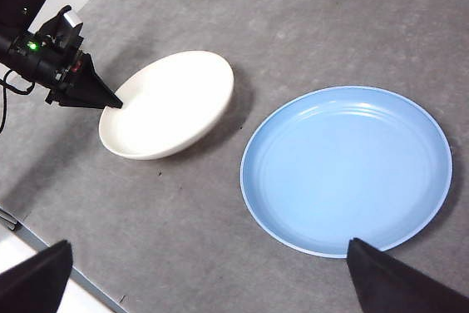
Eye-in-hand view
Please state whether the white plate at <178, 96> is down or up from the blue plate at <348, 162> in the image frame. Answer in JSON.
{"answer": "up"}
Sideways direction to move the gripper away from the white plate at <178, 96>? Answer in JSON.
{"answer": "right"}
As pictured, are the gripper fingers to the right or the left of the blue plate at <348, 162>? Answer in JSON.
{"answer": "left"}
